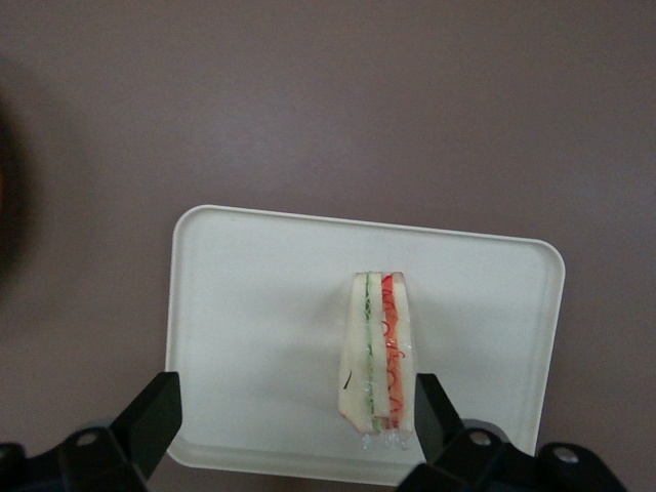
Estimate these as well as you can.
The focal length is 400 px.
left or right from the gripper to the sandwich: Right
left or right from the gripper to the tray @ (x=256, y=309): Left
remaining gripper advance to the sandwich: 0.179 m
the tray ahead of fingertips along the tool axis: 0.225 m
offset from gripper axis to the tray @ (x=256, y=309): 0.059 m to the left, 0.042 m down
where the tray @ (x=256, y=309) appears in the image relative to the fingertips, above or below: Above
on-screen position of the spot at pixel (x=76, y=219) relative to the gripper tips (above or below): Above
